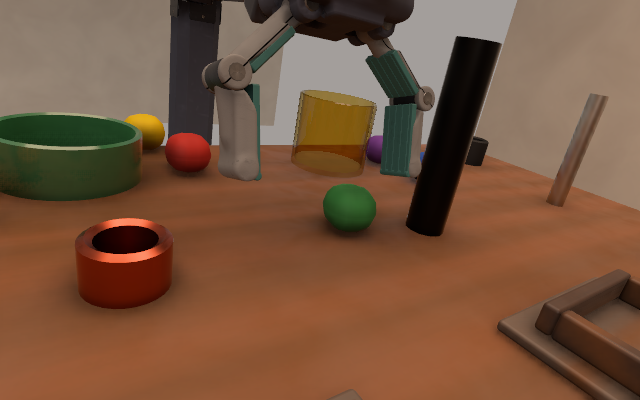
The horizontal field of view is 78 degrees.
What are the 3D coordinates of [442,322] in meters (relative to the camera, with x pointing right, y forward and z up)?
(0.059, 0.191, -0.059)

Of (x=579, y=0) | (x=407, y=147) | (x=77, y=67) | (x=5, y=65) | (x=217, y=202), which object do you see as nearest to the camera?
(x=407, y=147)

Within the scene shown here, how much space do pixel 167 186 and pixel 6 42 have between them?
3.42m

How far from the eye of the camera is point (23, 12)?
108.77 inches

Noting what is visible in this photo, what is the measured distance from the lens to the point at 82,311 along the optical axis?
158mm

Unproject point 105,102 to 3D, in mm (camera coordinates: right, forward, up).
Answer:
(-1752, 3259, 797)

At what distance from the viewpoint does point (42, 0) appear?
279.3 cm

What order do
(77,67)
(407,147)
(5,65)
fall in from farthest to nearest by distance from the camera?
(77,67), (5,65), (407,147)

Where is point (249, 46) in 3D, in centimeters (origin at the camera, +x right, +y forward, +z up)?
(-3.2, 18.2, 7.0)

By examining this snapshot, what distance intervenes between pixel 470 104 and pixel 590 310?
0.13 metres

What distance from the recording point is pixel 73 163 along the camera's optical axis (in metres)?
0.23

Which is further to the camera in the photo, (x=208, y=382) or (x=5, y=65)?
(x=5, y=65)

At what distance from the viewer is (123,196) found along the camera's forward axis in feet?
0.85

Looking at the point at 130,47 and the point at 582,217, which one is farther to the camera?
the point at 130,47

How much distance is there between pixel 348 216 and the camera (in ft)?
0.82

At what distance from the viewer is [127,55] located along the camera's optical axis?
3.21 meters

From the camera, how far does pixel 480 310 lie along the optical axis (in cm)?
20.6

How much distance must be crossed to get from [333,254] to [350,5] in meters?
0.13

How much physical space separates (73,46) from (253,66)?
3.53 metres

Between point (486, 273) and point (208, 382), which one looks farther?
point (486, 273)

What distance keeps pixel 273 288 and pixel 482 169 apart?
38.4 cm

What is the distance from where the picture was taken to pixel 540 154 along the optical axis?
1.96m

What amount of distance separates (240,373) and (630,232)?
1.255 feet
